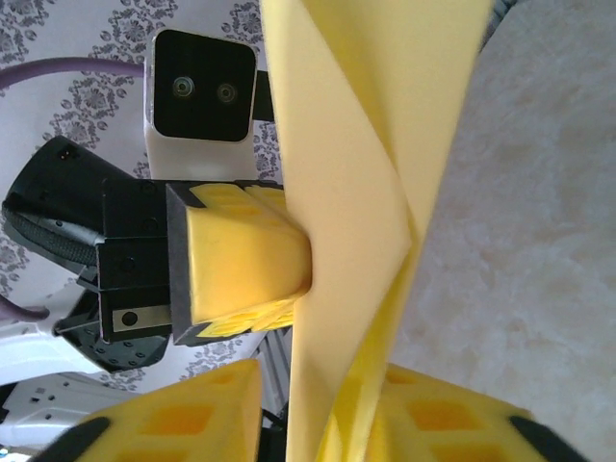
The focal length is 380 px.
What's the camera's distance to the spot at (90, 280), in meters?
0.243 m
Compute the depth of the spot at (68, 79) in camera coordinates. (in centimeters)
53.2 cm
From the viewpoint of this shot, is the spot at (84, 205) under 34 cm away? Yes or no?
Yes
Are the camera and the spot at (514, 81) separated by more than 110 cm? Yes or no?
No
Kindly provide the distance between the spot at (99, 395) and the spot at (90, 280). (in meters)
0.229 m
